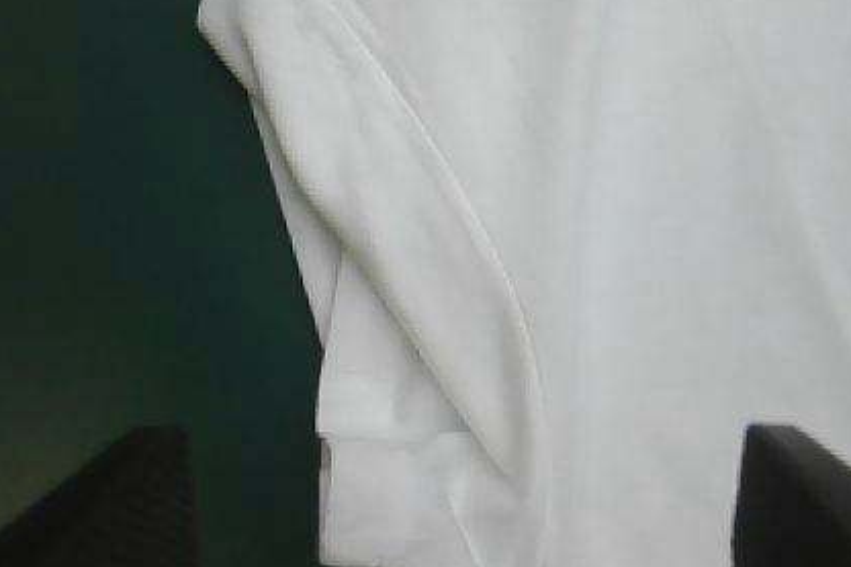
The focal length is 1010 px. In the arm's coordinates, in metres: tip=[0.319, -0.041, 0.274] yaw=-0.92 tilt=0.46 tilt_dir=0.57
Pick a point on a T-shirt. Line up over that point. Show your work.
T-shirt: at (700, 107)
Where the gripper would land: (446, 394)
Offset right in the picture ~ 0.084 m
Offset up in the picture ~ 0.088 m
Picture right, in the arm's axes = (cos(yaw), sin(yaw)) = (cos(-0.92), sin(-0.92)) = (0.606, -0.796)
Picture up, in the arm's axes = (-sin(yaw), cos(yaw)) = (0.796, 0.606)
Move = offset right * picture right + offset up * picture up = 0.084 * (0.606, -0.796) + 0.088 * (0.796, 0.606) = (0.121, -0.014) m
New position = tip + move = (0.319, -0.041) + (0.121, -0.014) = (0.440, -0.055) m
Distance to move = sqrt(0.121**2 + (-0.014)**2) = 0.122 m
Lined up already (within 0.02 m)? 0.122 >= 0.02, so no
